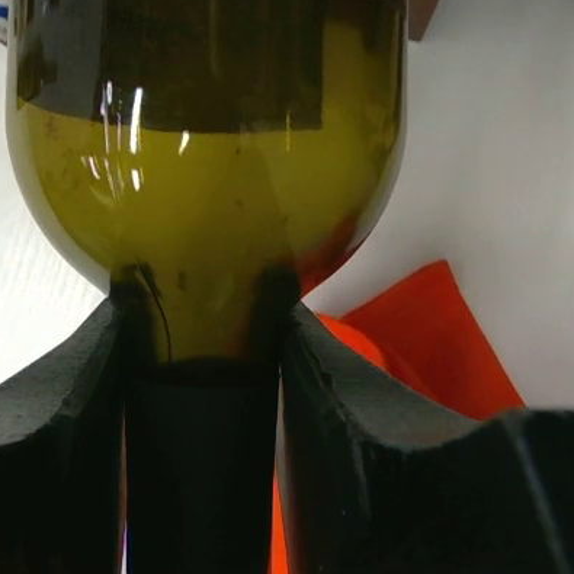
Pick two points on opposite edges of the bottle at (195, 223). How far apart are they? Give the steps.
True size ≈ 5.8 cm
Edges: (37, 220), (371, 227)
Size in pixels = √((371 − 37)² + (227 − 220)²) = 334 px
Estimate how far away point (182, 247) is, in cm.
9.7
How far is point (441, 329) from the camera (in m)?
0.261
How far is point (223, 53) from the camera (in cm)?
8.9
